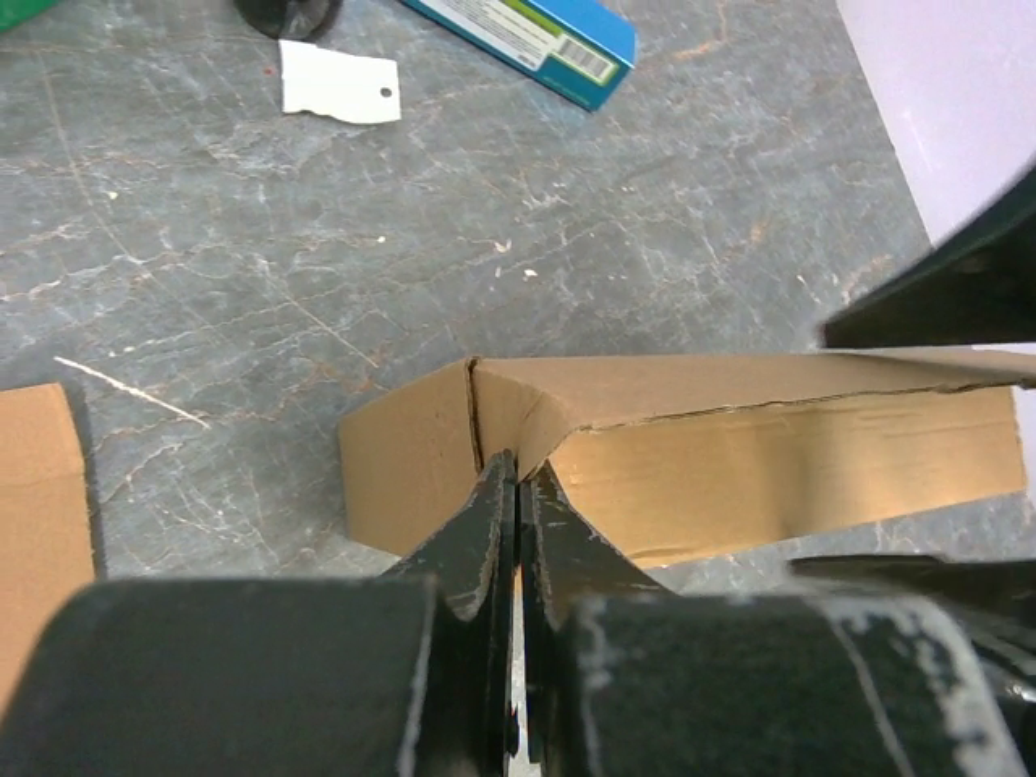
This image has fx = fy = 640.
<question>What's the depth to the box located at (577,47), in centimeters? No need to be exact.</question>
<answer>Approx. 43 cm.</answer>
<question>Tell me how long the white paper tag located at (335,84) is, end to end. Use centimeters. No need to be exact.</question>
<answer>Approx. 7 cm.</answer>
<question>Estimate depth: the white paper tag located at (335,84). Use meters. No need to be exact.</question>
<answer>Approx. 0.37 m.</answer>
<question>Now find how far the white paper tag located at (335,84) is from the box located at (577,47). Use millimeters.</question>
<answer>Approx. 164 mm.</answer>
